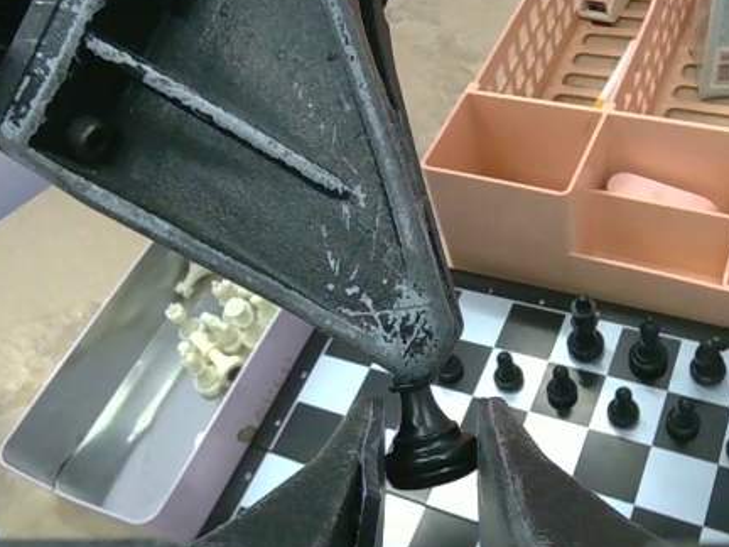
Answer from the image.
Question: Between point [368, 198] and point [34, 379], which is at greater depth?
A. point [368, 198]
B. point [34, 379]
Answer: B

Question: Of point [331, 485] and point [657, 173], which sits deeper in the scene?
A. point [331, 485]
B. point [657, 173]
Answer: B

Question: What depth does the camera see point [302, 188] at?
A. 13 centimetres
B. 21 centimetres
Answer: A

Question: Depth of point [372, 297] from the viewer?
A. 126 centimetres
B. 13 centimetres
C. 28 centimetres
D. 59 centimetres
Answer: B

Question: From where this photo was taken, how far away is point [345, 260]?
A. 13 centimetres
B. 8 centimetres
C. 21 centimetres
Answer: A

